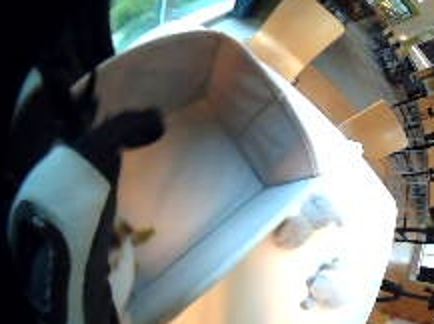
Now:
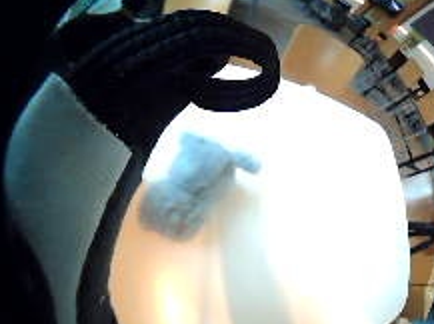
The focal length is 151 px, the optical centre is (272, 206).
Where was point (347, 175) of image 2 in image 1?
[362, 236]
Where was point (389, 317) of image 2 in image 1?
out of view
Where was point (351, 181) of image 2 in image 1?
[362, 241]
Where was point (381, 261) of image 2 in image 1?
[358, 297]
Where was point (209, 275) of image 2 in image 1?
[278, 274]
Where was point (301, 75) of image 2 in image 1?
[357, 131]
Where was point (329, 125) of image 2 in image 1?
[365, 199]
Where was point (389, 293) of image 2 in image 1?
[353, 321]
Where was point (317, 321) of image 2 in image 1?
[313, 320]
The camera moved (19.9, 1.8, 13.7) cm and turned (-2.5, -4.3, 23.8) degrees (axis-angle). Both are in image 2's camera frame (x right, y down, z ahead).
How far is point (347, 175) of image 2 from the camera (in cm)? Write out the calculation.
Match in image 1: (362, 236)
Lens distortion: too large to triangulate
Depth by eye ≈ 34.1 cm
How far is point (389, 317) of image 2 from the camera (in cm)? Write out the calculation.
Match in image 1: out of view, so can't triangulate
Depth by eye ≈ 35.2 cm
